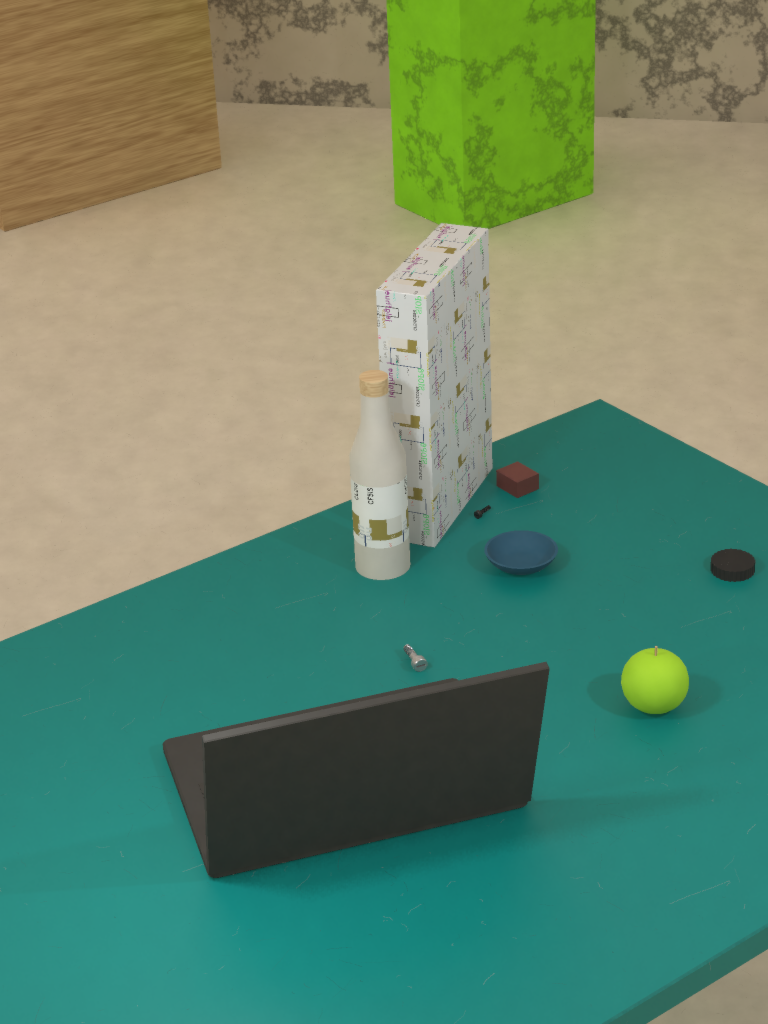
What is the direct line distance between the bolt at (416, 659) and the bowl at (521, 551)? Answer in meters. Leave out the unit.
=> 0.25
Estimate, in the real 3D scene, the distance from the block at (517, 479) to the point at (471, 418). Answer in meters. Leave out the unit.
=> 0.09
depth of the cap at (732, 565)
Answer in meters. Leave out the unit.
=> 2.20
